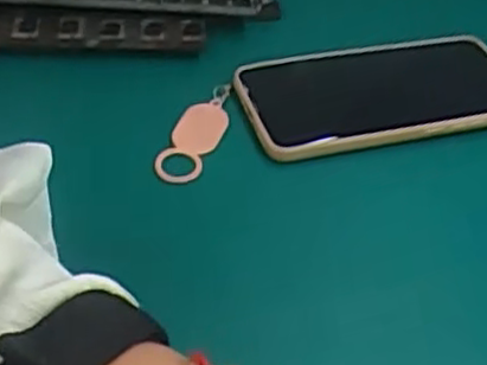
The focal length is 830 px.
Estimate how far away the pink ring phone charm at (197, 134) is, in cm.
43.6
